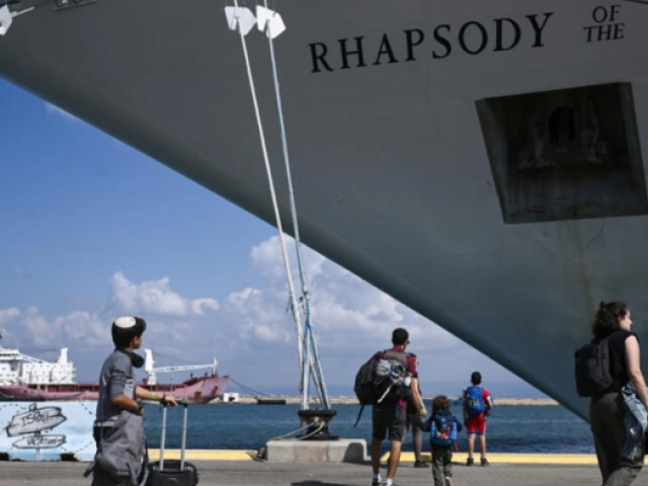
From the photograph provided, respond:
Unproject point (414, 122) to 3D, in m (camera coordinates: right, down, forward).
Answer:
(0.94, -1.25, 9.84)

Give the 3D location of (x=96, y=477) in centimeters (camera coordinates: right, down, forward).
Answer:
(-115, 119, 487)

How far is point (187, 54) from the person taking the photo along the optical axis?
33.7 feet

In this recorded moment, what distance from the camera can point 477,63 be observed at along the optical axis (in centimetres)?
938

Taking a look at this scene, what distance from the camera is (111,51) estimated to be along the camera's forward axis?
34.8 ft

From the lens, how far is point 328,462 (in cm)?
1019

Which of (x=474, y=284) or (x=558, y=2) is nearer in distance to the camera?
(x=558, y=2)

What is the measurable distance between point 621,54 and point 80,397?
74.6m

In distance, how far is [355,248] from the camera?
10.9 meters

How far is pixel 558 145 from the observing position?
1024cm

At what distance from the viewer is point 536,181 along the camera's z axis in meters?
10.2

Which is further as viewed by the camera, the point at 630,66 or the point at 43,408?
the point at 43,408

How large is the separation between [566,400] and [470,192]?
303 cm

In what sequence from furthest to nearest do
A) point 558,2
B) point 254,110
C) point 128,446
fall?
point 254,110 → point 558,2 → point 128,446

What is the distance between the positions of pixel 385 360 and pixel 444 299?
337cm

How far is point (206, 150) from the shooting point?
11057 millimetres

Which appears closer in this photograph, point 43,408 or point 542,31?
point 542,31

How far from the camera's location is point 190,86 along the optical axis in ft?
34.4

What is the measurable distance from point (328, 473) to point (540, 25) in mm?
4703

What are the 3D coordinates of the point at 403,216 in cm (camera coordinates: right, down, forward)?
(87, -29, 1043)

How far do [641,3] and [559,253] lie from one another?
2.81 meters

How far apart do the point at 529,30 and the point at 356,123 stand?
205 centimetres

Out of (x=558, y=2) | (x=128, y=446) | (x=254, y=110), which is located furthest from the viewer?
(x=254, y=110)
